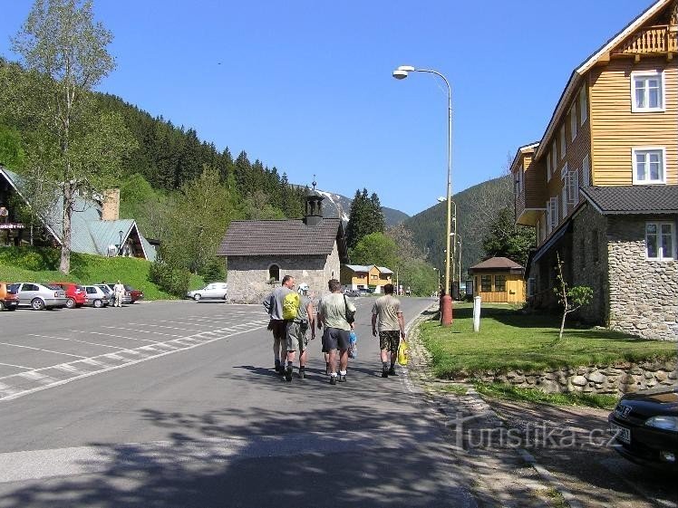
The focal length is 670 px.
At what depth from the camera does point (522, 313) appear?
3281 centimetres

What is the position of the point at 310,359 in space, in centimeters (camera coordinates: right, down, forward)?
(-68, 252, 1583)

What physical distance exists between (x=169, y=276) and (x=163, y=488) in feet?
176

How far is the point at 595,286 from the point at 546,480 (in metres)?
19.1

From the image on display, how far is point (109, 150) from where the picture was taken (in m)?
46.1

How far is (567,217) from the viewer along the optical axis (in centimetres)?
2831

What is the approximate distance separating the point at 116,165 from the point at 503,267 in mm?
30321

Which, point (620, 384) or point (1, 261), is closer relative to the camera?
point (620, 384)

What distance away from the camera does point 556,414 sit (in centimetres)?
1003

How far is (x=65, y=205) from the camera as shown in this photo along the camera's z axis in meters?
46.8

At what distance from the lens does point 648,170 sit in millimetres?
24188

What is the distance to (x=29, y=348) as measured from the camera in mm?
16750

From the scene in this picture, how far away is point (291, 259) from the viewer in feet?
178

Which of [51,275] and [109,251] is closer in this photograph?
[51,275]

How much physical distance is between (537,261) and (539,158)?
20.5ft

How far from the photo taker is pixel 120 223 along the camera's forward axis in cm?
6681

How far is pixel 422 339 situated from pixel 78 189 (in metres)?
33.9

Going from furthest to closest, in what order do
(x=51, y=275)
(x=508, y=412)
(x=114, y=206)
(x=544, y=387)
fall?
1. (x=114, y=206)
2. (x=51, y=275)
3. (x=544, y=387)
4. (x=508, y=412)

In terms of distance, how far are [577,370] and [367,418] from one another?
18.8ft

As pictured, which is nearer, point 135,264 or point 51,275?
point 51,275

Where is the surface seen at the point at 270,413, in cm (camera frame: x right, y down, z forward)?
(-91, 212, 888)

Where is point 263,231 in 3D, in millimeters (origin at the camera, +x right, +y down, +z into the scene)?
(-6396, -1915, 56406)

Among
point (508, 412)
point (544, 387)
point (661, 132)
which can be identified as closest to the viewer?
point (508, 412)
